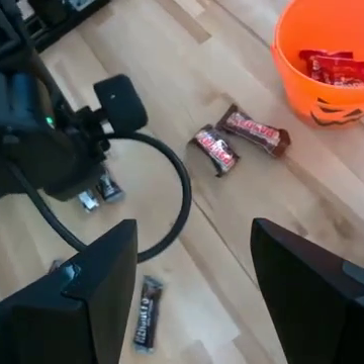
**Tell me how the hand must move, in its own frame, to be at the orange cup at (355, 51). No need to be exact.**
23 centimeters to the right, 6 centimeters up and 36 centimeters forward to get there.

